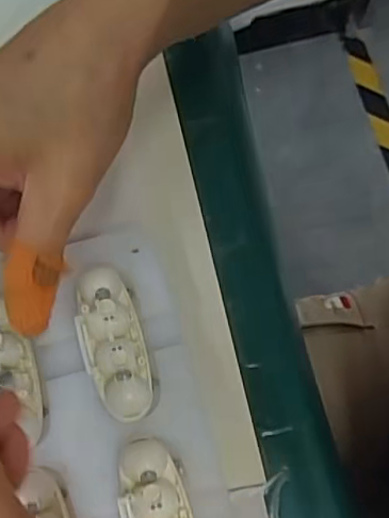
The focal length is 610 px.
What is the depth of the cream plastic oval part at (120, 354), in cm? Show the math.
Endpoints: (91, 268), (135, 422)
Real span ≈ 6.4 cm
Apparent span = √((135 - 91)² + (422 - 268)²) = 160 px
Distance = focal length · real span / apparent span = 610 · 6.4 / 160 = 24.4 cm
